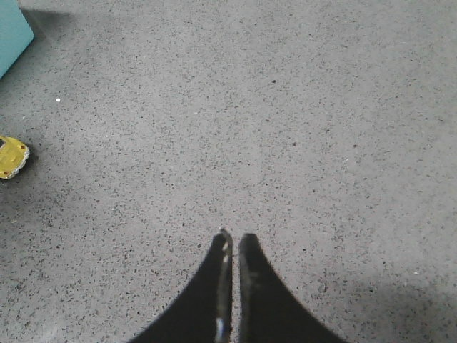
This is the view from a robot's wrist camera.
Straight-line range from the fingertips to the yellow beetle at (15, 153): 353 millimetres.
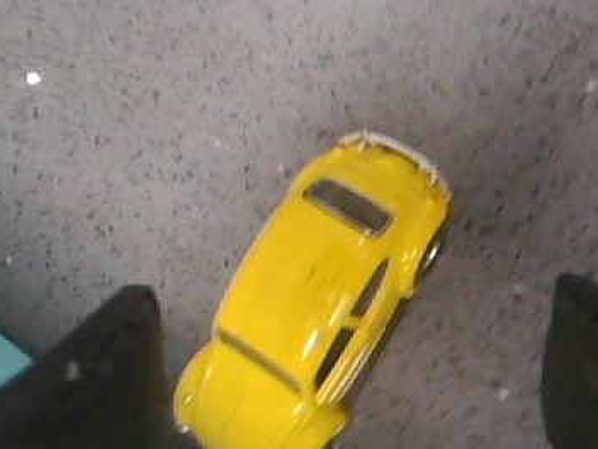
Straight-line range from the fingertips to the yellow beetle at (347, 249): 113 millimetres.
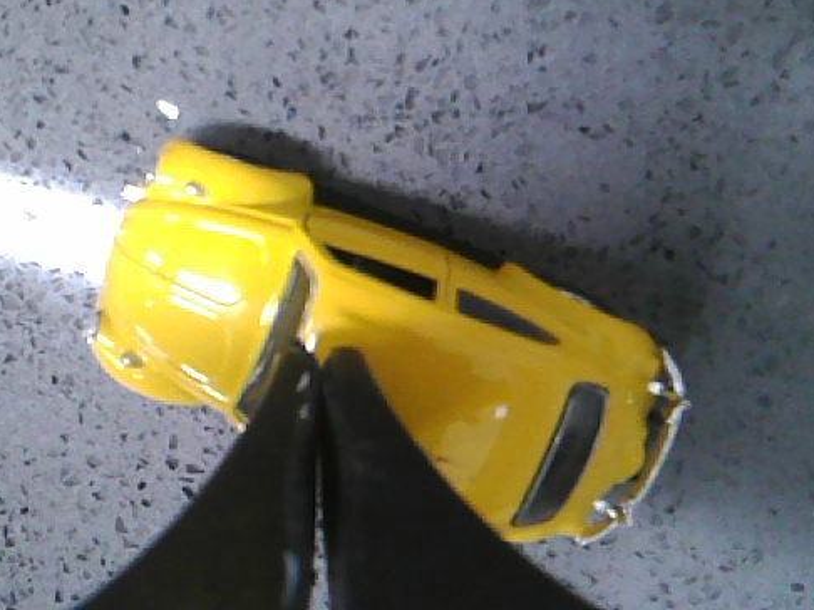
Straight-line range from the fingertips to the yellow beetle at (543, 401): 36 millimetres.
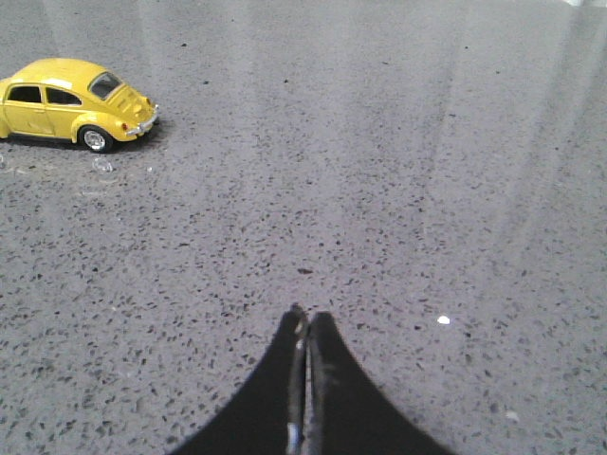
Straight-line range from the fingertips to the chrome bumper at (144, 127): 196 millimetres.
